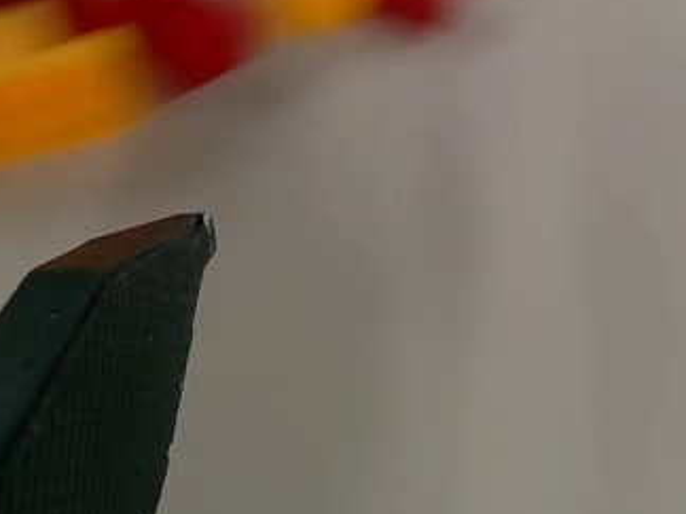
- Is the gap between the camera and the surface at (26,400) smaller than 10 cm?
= yep
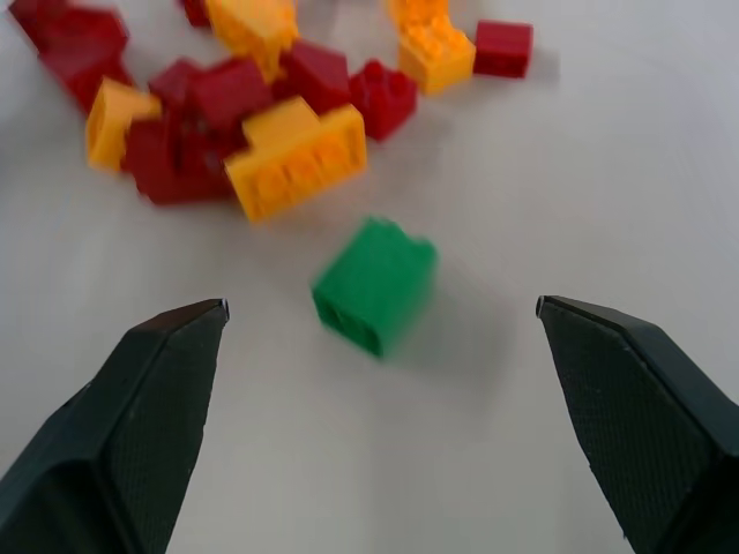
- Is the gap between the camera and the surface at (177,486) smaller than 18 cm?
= yep
